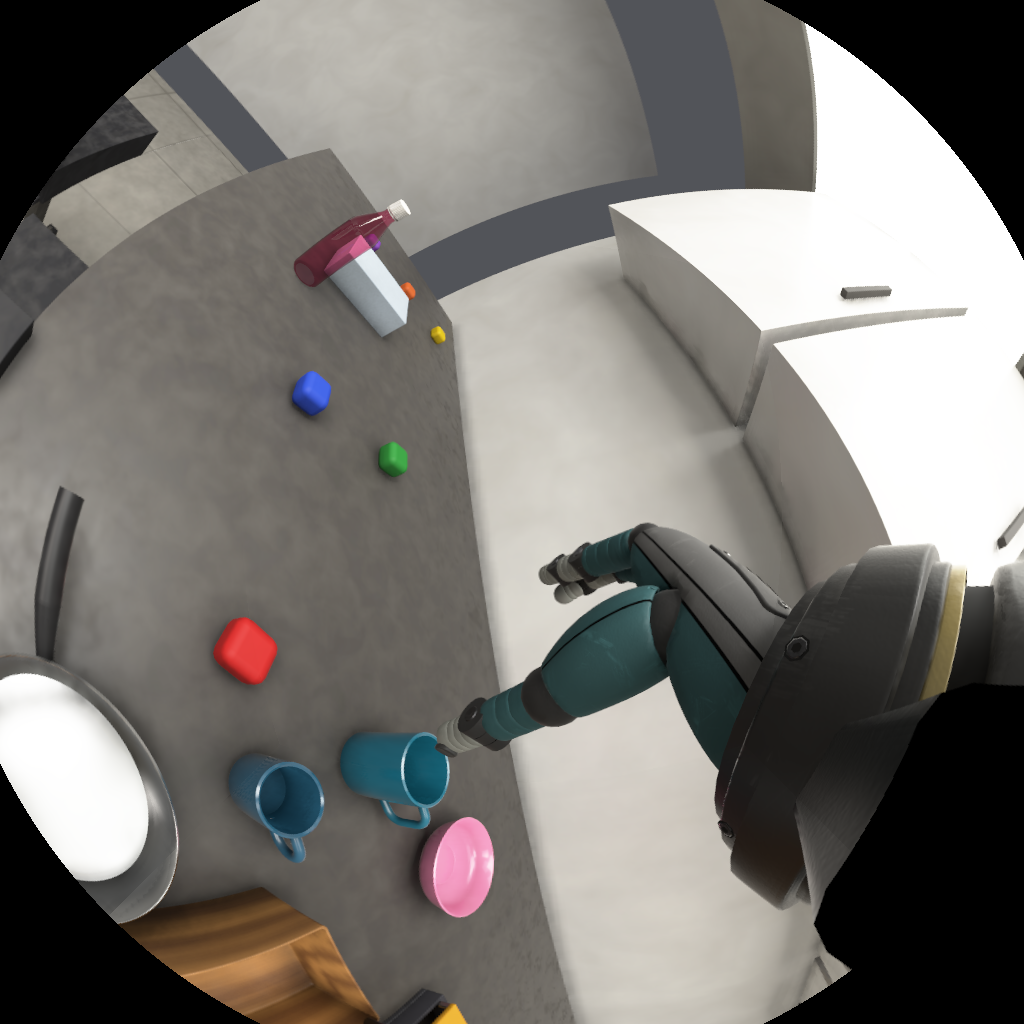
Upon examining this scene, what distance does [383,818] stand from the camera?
28.2cm

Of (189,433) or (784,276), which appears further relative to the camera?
(784,276)

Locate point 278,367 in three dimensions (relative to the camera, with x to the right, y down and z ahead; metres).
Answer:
(-0.321, -0.198, 0.367)

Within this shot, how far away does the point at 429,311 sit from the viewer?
3.565ft

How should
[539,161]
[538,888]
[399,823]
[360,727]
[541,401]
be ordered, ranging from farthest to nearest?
[539,161] > [541,401] > [538,888] > [360,727] > [399,823]

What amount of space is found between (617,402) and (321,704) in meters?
0.970

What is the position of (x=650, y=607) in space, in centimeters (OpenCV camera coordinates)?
(3.1, 2.2, 7.1)

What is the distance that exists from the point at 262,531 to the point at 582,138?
3.696 m

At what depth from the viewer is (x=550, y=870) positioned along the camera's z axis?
50.9 cm

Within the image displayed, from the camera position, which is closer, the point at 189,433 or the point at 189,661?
the point at 189,661

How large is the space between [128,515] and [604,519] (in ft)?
2.808

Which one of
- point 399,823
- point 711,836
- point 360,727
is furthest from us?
point 711,836

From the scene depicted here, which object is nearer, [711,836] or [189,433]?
[189,433]

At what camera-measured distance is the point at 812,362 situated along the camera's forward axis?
1.371 ft

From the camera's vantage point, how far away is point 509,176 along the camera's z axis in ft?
6.657

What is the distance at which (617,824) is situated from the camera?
0.524m

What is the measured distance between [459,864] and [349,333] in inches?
37.56

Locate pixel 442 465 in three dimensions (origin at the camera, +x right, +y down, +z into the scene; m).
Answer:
(-0.171, -0.114, 0.830)

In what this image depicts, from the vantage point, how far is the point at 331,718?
298 millimetres

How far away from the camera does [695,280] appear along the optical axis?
62.8 cm

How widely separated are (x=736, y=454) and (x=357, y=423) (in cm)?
86.8

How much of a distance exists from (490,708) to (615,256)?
1730 millimetres

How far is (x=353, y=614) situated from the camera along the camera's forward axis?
1.313ft
